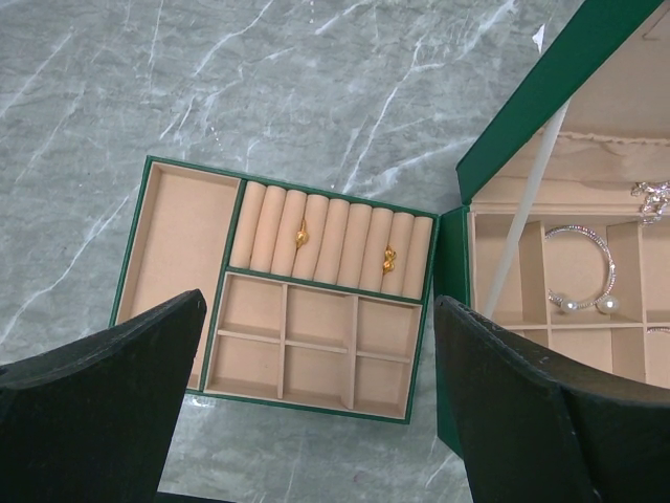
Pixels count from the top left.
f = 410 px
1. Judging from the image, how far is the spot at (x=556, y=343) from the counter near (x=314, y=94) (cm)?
about 27.9 centimetres
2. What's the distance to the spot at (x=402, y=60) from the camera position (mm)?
about 338 millimetres
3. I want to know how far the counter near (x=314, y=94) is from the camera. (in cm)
about 32.5 centimetres
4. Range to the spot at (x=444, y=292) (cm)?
about 30.4 centimetres
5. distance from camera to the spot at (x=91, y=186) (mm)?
about 297 millimetres
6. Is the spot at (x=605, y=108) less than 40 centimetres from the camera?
yes
